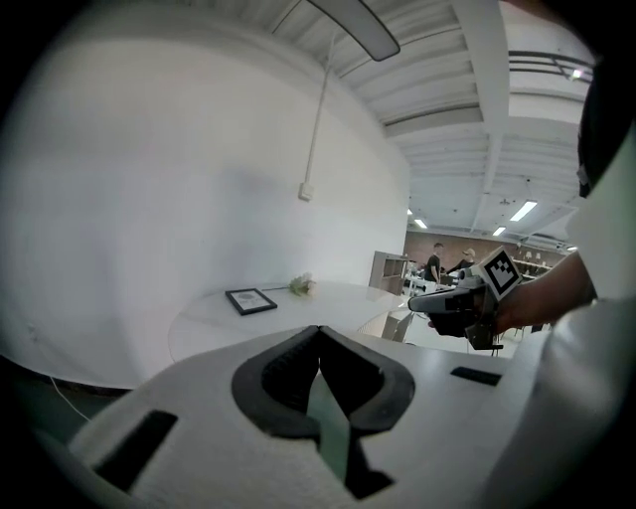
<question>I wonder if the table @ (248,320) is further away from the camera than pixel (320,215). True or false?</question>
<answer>False</answer>
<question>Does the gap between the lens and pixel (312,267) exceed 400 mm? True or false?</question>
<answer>True</answer>
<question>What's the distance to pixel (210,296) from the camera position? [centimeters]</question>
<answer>Approximately 54.9 cm</answer>
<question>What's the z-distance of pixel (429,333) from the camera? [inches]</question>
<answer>Approximately 87.5 in</answer>
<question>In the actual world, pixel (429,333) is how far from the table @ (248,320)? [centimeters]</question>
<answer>Approximately 317.1 cm</answer>
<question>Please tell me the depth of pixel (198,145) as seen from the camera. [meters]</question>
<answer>Approximately 0.476 m</answer>
